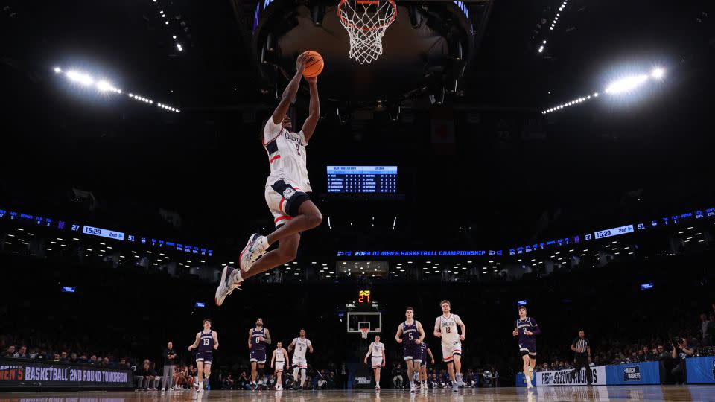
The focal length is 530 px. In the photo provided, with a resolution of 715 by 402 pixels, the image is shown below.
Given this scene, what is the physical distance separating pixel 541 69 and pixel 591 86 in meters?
2.64

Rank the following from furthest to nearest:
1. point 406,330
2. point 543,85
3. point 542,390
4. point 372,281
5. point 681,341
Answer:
point 372,281 > point 543,85 > point 681,341 > point 406,330 > point 542,390

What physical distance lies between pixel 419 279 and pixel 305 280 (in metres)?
7.49

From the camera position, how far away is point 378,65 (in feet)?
48.5

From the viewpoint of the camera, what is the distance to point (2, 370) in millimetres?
11969

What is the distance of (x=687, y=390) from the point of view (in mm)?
8344

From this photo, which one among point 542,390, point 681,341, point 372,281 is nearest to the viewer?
point 542,390

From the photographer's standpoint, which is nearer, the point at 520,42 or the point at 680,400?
the point at 680,400

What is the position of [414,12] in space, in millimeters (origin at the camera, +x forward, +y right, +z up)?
(11969, 1290, 4274)

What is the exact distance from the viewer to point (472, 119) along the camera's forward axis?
848 inches

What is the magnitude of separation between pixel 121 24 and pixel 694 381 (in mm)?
20038

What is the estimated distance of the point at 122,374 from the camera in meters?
17.7

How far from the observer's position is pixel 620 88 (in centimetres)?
1997

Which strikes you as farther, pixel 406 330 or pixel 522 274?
pixel 522 274

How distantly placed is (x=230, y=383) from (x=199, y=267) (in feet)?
32.1

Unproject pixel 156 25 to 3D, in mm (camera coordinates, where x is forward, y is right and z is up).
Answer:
(15961, -6082, 5295)

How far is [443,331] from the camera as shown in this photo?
12.9m

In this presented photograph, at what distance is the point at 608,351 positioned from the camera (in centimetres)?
2538

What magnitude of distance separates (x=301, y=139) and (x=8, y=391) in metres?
10.4

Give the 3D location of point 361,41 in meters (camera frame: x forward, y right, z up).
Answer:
(11.36, 0.09, 3.43)

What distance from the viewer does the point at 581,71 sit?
1934 centimetres

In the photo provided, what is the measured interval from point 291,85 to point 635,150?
83.9 feet

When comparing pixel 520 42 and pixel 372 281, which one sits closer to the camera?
pixel 520 42
